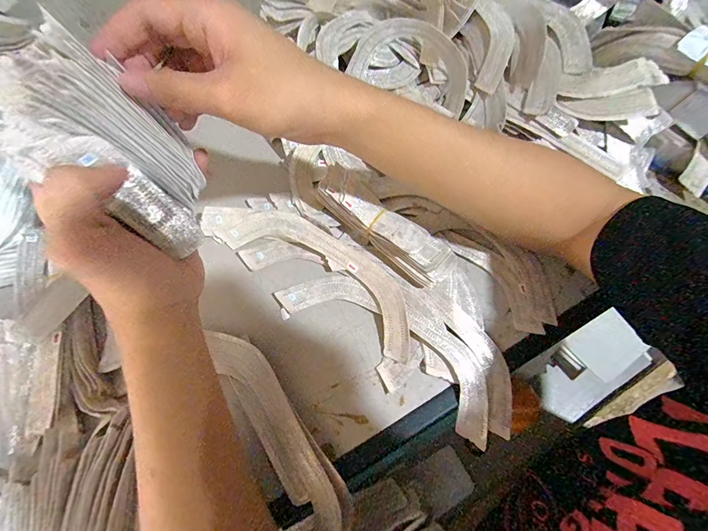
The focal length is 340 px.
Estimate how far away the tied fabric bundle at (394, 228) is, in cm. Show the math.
Edge pixels: (320, 180), (445, 277)
Physical size ≈ 15.2 cm
Size in pixels = √((445 - 320)² + (277 - 180)²) = 158 px
Depth = focal length · physical size / size in pixels = 340 · 15.2 / 158 = 32.7 cm
